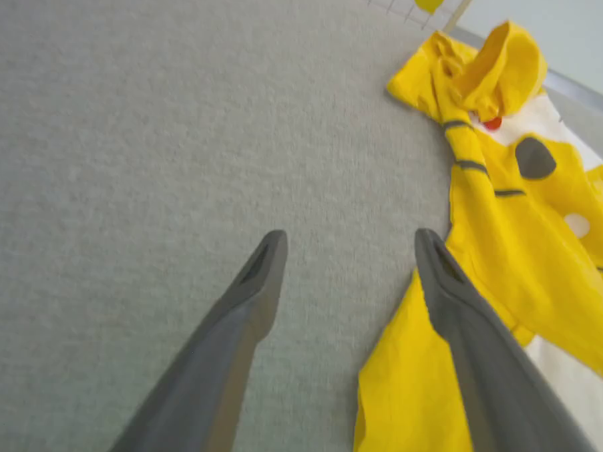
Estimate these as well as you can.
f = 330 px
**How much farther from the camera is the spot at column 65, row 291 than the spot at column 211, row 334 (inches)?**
My estimate is 2.2 inches.

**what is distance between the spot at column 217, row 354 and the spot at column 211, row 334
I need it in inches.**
Straight line: 0.2 inches.

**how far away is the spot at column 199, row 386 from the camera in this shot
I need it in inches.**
Looks like 2.6 inches.

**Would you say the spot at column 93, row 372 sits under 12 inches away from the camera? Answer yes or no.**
Yes.

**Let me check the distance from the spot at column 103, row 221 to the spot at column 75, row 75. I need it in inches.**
3.2 inches

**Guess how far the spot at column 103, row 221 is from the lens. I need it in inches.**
Its depth is about 5.6 inches.

